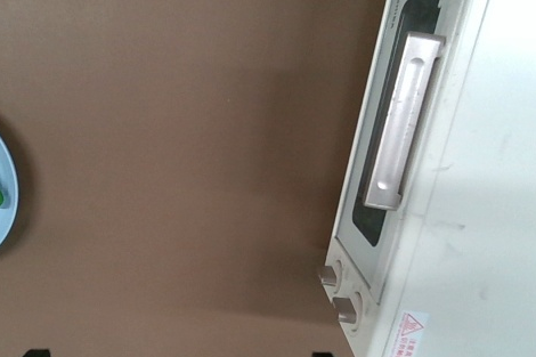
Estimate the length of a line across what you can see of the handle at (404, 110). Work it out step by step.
True size ≈ 13.3 cm
Edges: (378, 208), (426, 34)
Apparent size = √((426 − 378)² + (208 − 34)²) = 180 px
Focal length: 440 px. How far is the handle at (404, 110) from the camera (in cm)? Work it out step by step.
Depth = focal length × true size ÷ apparent size = 440 × 13.3 ÷ 180 = 32.5 cm
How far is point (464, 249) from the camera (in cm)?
34.1
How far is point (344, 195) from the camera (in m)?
0.524
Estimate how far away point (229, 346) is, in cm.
60.4
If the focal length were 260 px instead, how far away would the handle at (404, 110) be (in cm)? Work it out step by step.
Depth = focal length × true size ÷ apparent size = 260 × 13.3 ÷ 180 = 19.2 cm
